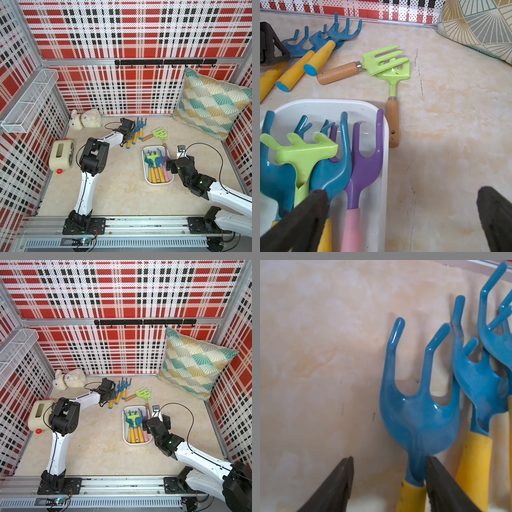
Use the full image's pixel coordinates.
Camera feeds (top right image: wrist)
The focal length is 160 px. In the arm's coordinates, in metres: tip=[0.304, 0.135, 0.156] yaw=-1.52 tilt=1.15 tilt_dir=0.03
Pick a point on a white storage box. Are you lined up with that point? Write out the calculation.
White storage box: pixel (323, 103)
Going straight down, the gripper lands at: (397, 227)
Offset right in the picture ≈ -0.109 m
Offset up in the picture ≈ 0.131 m
Picture right, in the arm's axes = (cos(yaw), sin(yaw)) = (cos(-1.52), sin(-1.52)) = (0.051, -0.999)
Picture up, in the arm's axes = (-sin(yaw), cos(yaw)) = (0.999, 0.051)
Move = offset right * picture right + offset up * picture up = -0.109 * (0.051, -0.999) + 0.131 * (0.999, 0.051) = (0.125, 0.116) m
Target = tip + move = (0.304, 0.135) + (0.125, 0.116) = (0.429, 0.251) m
Distance to move = sqrt(0.125^2 + 0.116^2) = 0.171 m
Lined up (within 0.02 m)? 0.171 >= 0.02, so no
